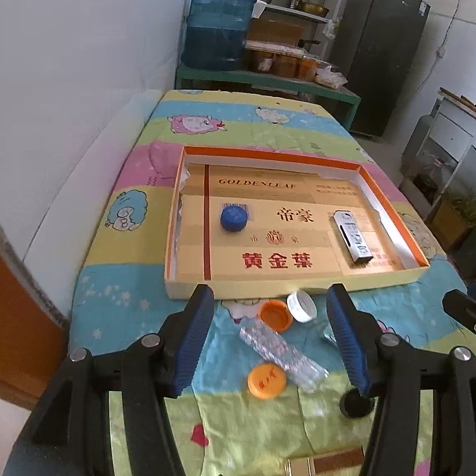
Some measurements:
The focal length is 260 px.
Input: I'm curious how wide the blue bottle cap seen at x=233, y=216 is. Measure in cm.
Output: Roughly 3.0 cm.
Input: How far is the orange-rimmed box tray seen at x=290, y=246 from me, looking through this camera? Measure in cm.
Output: Roughly 29.7 cm from the viewpoint.
Input: Which is the more distant of the orange cap seen at x=266, y=381 and the blue bottle cap seen at x=233, y=216?
Output: I think the blue bottle cap.
Input: Estimate the true distance between the blue bottle cap seen at x=233, y=216 and the orange cap seen at x=266, y=381. Measure in cm.
Output: I'd say 17.7 cm.
